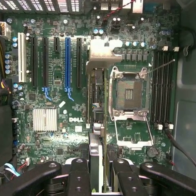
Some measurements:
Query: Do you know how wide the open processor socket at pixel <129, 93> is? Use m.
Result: 0.08 m
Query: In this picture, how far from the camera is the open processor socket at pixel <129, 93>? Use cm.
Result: 30 cm
